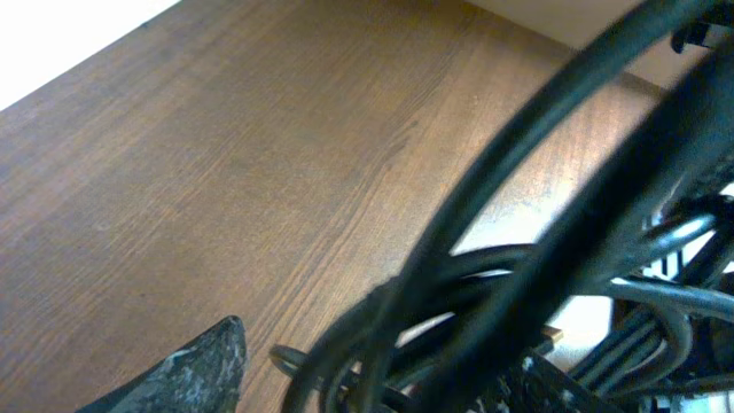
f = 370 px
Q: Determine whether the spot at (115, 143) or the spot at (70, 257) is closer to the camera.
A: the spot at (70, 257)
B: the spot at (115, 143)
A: A
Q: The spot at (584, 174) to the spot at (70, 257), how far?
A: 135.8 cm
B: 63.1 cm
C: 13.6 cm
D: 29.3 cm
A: B
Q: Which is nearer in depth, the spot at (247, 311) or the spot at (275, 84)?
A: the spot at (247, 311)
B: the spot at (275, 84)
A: A
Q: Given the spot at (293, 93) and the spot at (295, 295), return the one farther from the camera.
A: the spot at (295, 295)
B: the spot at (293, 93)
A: B
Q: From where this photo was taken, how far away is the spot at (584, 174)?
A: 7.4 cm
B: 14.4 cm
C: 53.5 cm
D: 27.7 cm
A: C
